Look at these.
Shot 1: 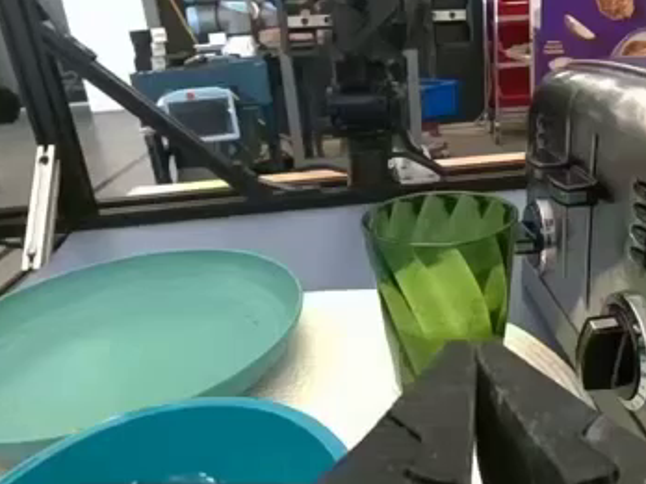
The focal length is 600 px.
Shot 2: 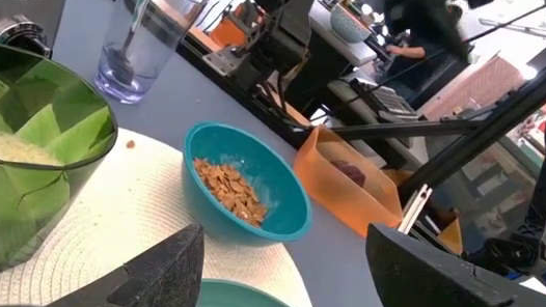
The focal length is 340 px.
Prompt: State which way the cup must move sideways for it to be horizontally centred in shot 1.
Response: left

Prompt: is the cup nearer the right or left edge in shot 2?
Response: left

